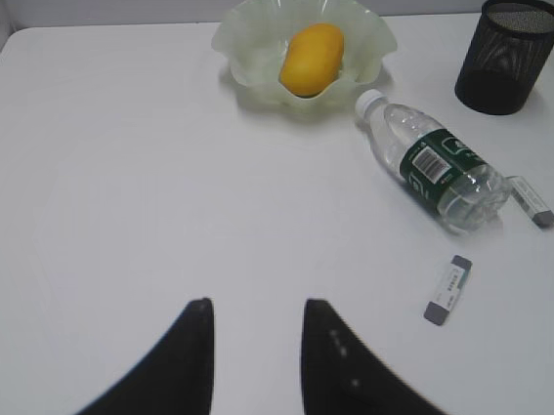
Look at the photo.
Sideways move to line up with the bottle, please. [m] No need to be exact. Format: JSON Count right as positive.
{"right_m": 0.17}
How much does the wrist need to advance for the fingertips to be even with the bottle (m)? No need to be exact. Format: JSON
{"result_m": 0.29}
